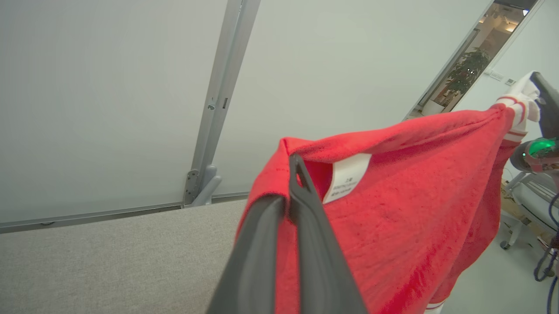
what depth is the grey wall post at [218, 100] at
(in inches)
roughly 23.6 in
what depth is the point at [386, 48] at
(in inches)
roughly 30.2 in
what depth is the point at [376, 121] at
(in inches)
roughly 40.9 in
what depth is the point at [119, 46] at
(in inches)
roughly 16.3 in
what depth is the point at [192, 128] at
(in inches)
roughly 23.9 in
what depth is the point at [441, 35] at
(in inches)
roughly 33.8 in
